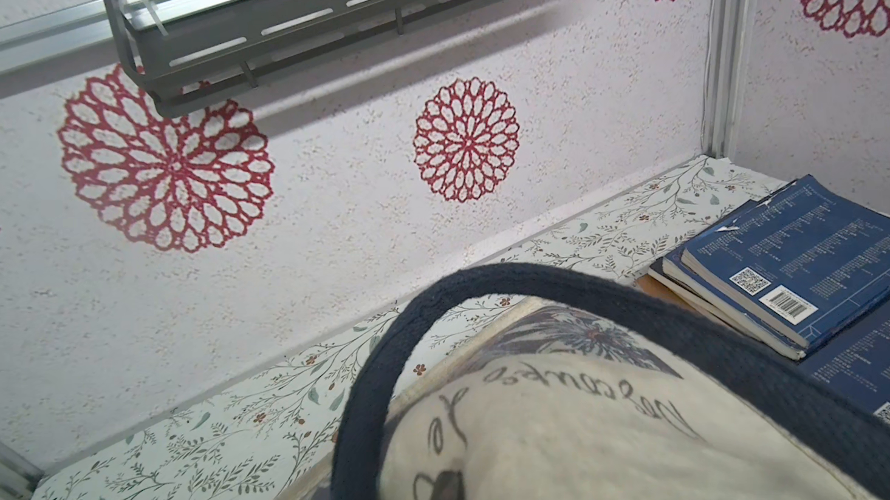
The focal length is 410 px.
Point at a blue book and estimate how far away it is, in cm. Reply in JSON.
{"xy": [807, 258], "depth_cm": 39.0}
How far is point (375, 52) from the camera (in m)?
0.496
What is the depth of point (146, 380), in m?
0.570
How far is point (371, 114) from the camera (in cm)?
52.9
